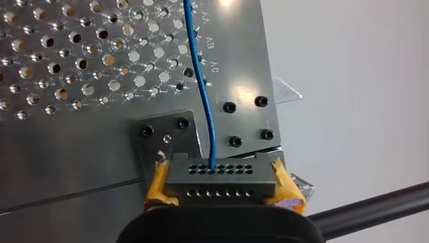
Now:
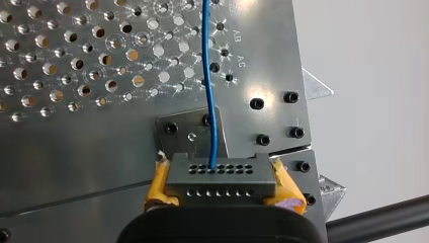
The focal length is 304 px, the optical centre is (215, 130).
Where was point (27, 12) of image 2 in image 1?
[4, 17]
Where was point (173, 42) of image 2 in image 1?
[148, 47]
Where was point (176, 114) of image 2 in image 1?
[152, 117]
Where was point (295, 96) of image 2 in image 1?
[265, 100]
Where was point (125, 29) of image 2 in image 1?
[102, 35]
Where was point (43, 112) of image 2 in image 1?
[19, 115]
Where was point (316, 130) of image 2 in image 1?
[286, 131]
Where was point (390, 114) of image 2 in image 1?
[355, 117]
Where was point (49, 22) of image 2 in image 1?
[25, 27]
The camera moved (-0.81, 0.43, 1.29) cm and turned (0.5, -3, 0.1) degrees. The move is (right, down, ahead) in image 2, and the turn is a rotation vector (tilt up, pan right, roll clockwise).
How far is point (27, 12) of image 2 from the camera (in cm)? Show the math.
In image 1: (4, 17)
Lens distortion: small
Corrected for the turn = (4, 17) rotated by (-0.5, 3, -0.1) degrees = (27, 24)
Disparity in y = 24 - 12 = 12 px
Pixels from centre = 24 - 130 = -106 px
Depth = (focal length * move down - pixels from centre * move ahead) / disparity = (304 * 0.43 - (-106) * 1.29) / 12 = (130.72 - (-136.74)) / 12 = 267.46 / 12 = 22.3 cm
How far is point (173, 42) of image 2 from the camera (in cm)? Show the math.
In image 1: (148, 47)
Lens distortion: small
Corrected for the turn = (148, 47) rotated by (-0.5, 3, -0.1) degrees = (165, 51)
Disparity in y = 51 - 42 = 9 px, too small to triangulate
Depth by eye: about 23.5 cm
